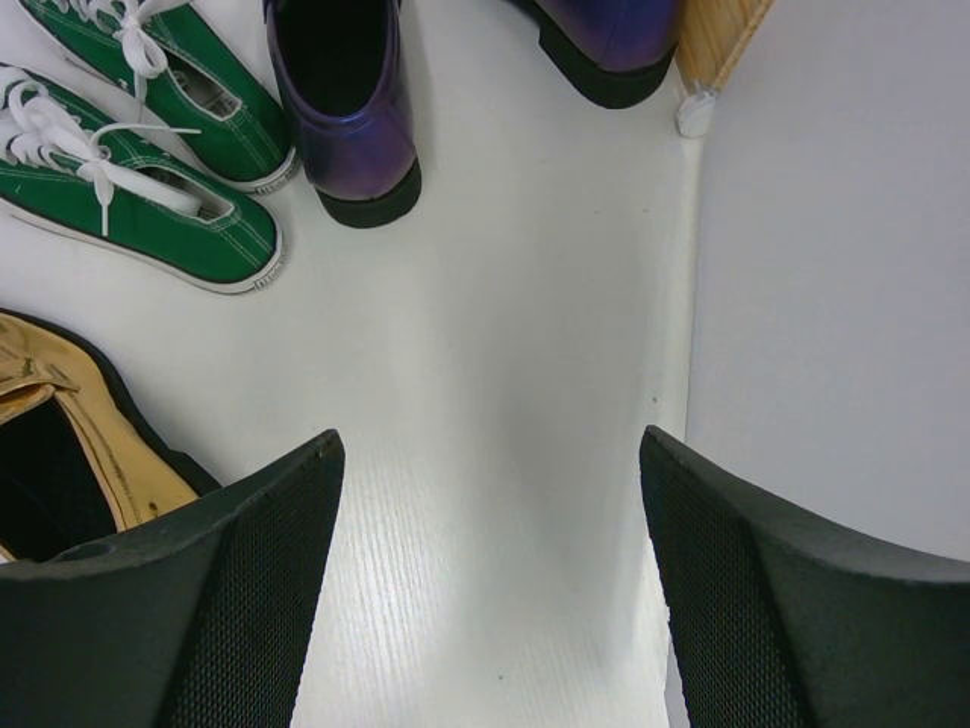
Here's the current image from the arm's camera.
Only counting the approach direction, the shiny gold shoe at <55, 375> is forward of the fingertip plane by 12.9 cm.
Only counting the approach direction, the purple shoe at <335, 49> is forward of the fingertip plane by 30.1 cm.
Only counting the approach direction, the sneaker at <153, 49> is forward of the fingertip plane by 28.1 cm.
The lateral correction needed for the purple shoe at <335, 49> is to the left.
Taken left-right from the claw, the shiny gold shoe at <55, 375> is located 24.8 cm to the left.
